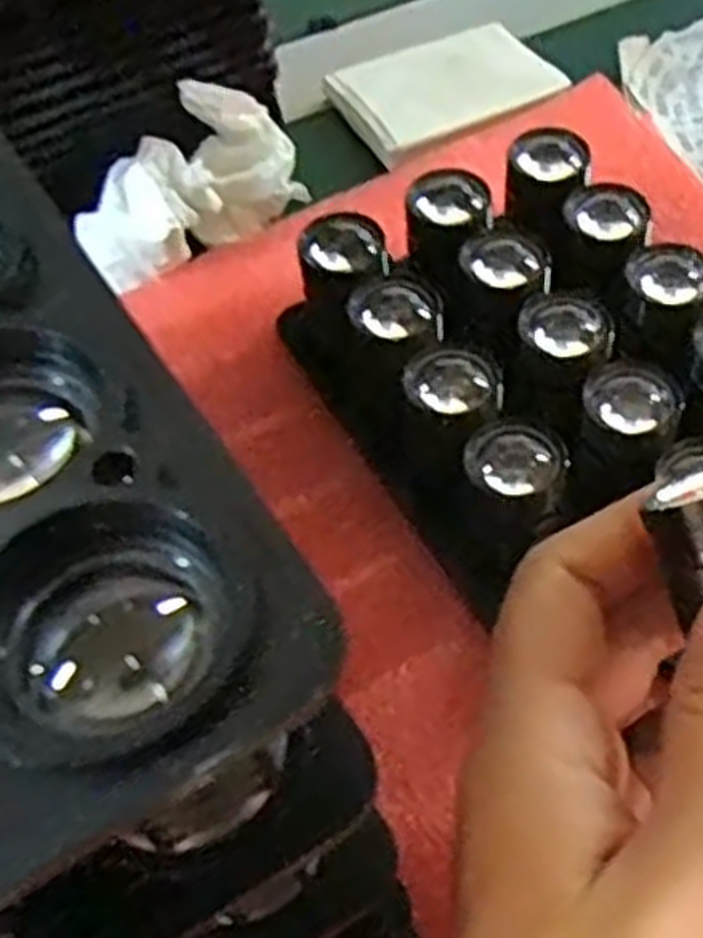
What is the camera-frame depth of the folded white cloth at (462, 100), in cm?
36.4
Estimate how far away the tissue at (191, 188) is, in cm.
31.6
